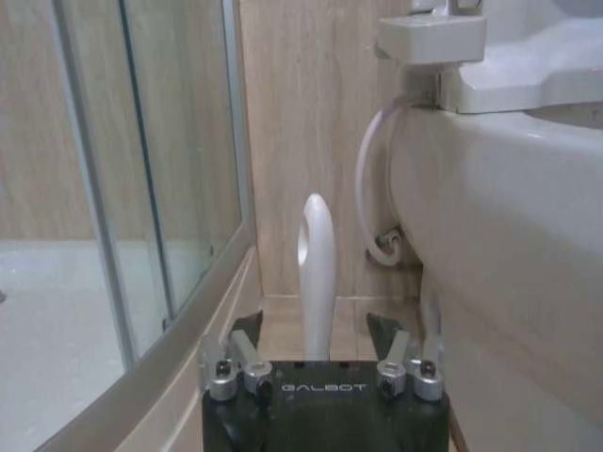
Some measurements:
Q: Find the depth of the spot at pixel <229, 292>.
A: 705 mm
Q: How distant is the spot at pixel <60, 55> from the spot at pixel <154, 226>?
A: 210 mm
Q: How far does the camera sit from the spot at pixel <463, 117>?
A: 347 mm
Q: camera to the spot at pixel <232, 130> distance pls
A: 735 mm
